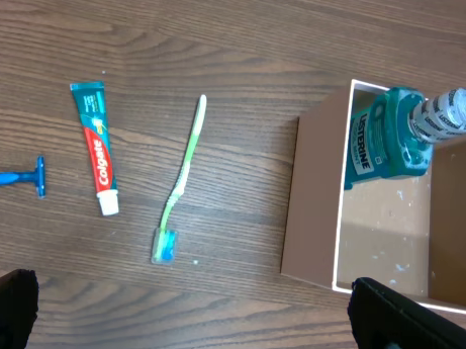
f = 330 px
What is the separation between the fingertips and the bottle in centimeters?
Around 24.1 cm.
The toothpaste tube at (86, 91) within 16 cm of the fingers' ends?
Nope.
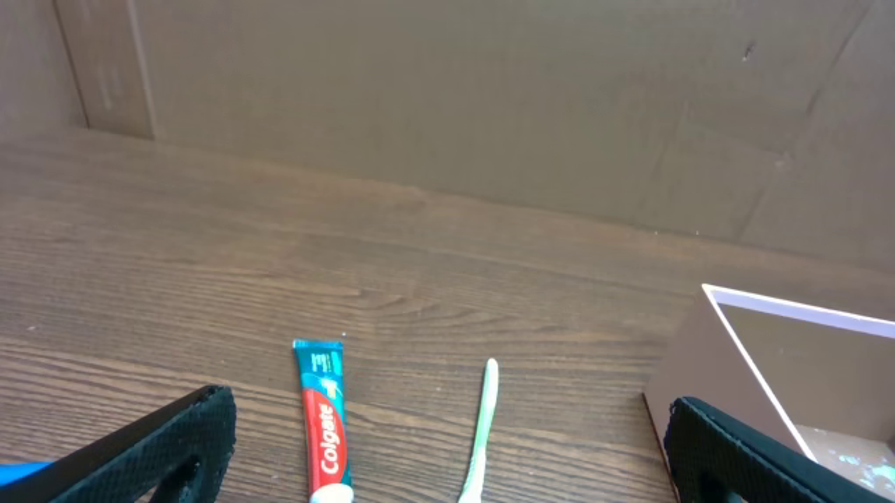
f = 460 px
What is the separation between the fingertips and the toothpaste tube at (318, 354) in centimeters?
Around 24.1 cm.
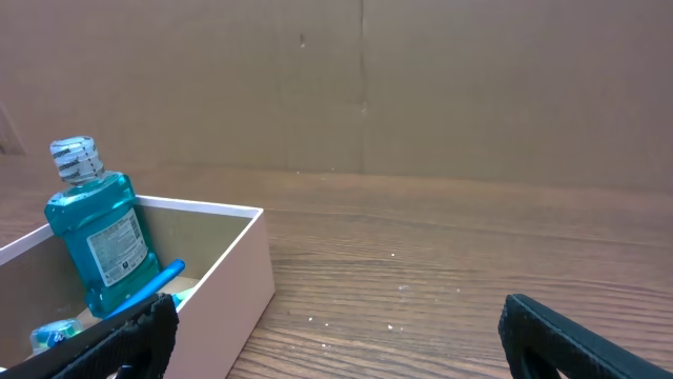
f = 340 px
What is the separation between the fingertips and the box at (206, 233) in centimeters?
Around 28.3 cm.
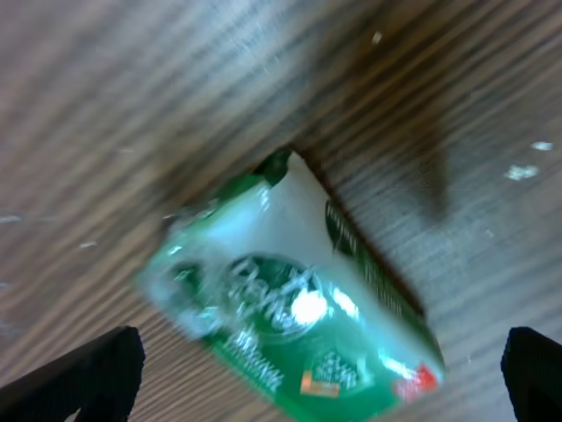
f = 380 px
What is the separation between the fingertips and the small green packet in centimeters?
Around 2.2 cm.
